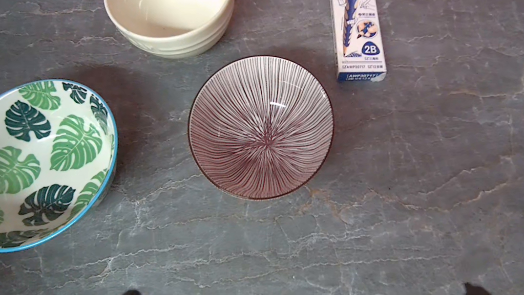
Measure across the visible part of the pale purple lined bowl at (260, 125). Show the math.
Real size ≈ 11.4 cm
Edges: (188, 127), (333, 127)
Size in pixels = 333 - 188 = 145 px
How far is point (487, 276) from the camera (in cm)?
26.9
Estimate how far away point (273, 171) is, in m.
0.283
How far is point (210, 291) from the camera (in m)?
0.258
